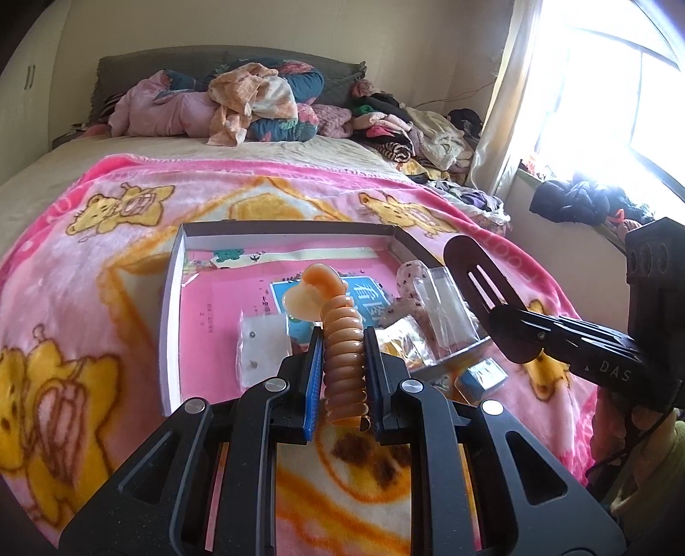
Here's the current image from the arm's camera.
Distance of the surface at (509, 145) from the lens? -> 138 centimetres.
How far does the surface at (320, 143) lie from the point of view of this shot? -> 119 centimetres.
Any idea how far the surface at (320, 143) is from the surface at (509, 145)? -> 129 centimetres.
Give me the depth of the surface at (379, 114). -> 145 centimetres.
i need the depth for the surface at (372, 321) -> 26 centimetres.
i need the depth for the surface at (393, 419) -> 7 centimetres.
I'd like the distance from the camera to the surface at (299, 160). -> 81 centimetres.
How far back from the lens is the surface at (495, 335)? -> 16 centimetres.
